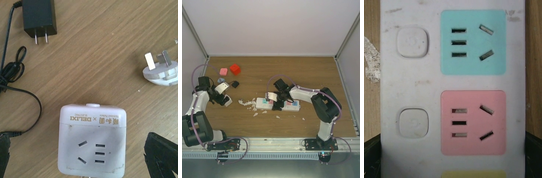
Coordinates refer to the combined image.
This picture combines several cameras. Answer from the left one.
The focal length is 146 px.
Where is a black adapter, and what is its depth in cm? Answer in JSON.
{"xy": [39, 16], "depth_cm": 16.3}
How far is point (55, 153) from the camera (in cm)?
17.7
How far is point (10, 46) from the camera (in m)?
0.192
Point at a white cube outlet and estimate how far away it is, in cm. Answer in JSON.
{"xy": [92, 142], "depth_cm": 11.7}
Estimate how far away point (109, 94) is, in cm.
17.4
